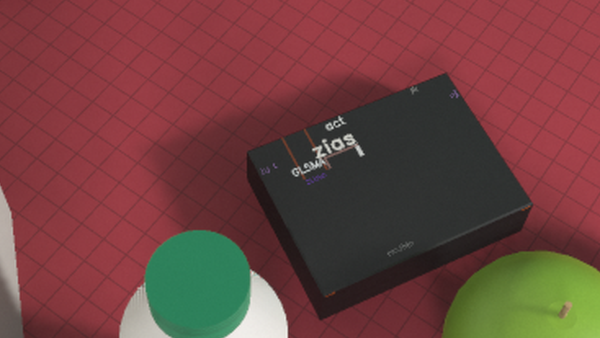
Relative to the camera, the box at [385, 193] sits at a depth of forty-six centimetres.
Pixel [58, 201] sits forty-nine centimetres from the camera.
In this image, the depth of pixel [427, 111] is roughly forty-nine centimetres.
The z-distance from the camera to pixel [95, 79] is fifty-two centimetres.
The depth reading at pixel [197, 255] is thirty-two centimetres.
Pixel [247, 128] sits fifty-one centimetres from the camera.
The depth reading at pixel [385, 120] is forty-eight centimetres.
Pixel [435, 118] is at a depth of forty-eight centimetres.
